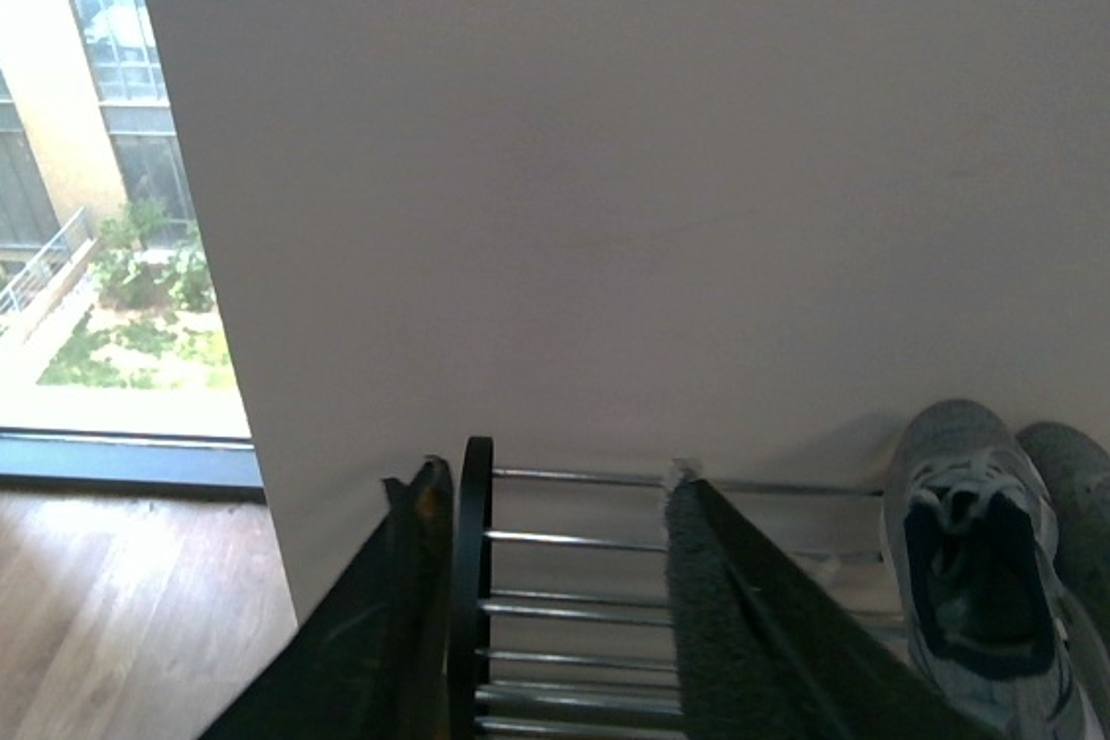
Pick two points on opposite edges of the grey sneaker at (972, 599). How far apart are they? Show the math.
Real size ≈ 8.4 cm
Edges: (906, 614), (1058, 580)
Apparent size = √((1058 - 906)² + (614 - 580)²) = 156 px
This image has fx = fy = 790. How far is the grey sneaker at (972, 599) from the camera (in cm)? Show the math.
Depth = focal length · real size / apparent size = 790 · 8.4 / 156 = 42.5 cm
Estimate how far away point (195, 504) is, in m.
1.243
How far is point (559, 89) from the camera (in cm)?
45.3
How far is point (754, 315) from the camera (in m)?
0.533
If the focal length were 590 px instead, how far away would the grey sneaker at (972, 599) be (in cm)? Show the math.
Depth = focal length · real size / apparent size = 590 · 8.4 / 156 = 31.8 cm
